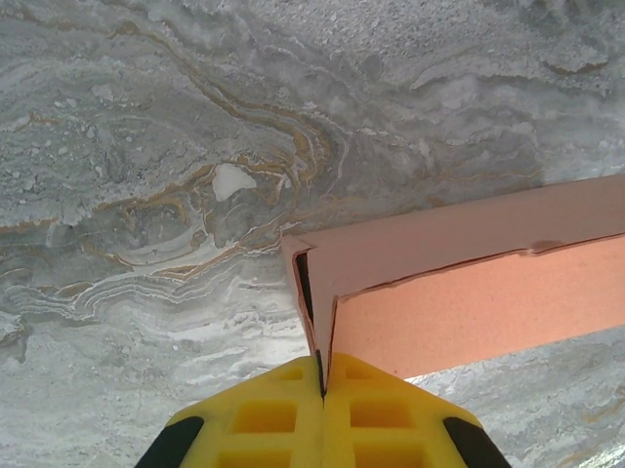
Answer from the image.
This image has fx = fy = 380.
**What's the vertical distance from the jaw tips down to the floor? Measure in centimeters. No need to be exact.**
11

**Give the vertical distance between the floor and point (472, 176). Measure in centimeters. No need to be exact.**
0

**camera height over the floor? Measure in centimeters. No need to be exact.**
20

